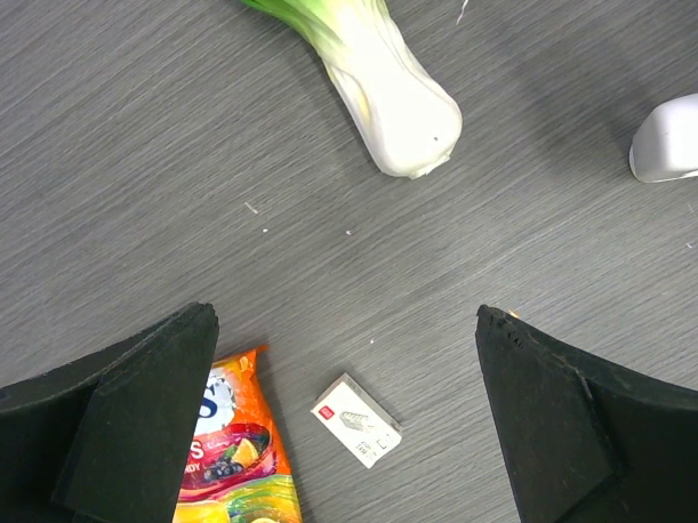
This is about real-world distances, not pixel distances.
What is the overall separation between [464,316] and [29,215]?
1.023ft

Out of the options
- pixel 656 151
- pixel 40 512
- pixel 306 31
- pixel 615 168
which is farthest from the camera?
pixel 615 168

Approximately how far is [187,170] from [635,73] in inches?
11.41

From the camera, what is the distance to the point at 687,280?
269 mm

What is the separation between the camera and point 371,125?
0.792 ft

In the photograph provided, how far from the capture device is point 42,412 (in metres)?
0.066

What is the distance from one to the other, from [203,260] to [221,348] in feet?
0.201

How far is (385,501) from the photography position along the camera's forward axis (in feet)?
0.988

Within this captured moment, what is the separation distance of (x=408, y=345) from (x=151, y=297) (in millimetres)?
180

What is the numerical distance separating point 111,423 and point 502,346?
96mm

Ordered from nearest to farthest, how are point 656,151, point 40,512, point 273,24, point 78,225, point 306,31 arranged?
point 40,512 < point 656,151 < point 306,31 < point 273,24 < point 78,225

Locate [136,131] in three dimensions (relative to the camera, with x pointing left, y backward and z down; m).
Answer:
(0.145, -0.306, -0.089)

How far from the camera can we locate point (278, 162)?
0.296m

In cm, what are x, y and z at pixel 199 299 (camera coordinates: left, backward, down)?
(10.3, -30.8, 2.6)

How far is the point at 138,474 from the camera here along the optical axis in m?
0.096

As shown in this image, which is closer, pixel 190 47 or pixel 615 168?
pixel 615 168

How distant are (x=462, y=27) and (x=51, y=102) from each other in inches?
11.12

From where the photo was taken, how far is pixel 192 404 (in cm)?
12.8

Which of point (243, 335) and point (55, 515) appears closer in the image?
point (55, 515)

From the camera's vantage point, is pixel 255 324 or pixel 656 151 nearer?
pixel 656 151

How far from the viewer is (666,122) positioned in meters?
0.171

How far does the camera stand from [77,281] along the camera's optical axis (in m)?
0.319

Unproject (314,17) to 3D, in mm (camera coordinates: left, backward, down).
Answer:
(18, -233, -128)
